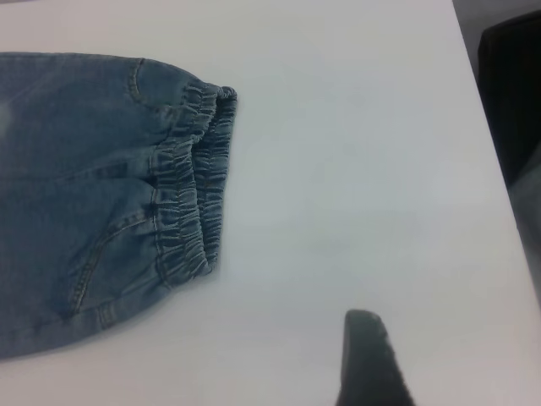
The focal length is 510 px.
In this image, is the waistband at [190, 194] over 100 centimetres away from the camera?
No.
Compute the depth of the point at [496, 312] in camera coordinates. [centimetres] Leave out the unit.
42.0
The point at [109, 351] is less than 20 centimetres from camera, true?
No.
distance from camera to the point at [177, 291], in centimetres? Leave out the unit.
45.4
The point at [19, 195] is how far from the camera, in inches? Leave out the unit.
19.9
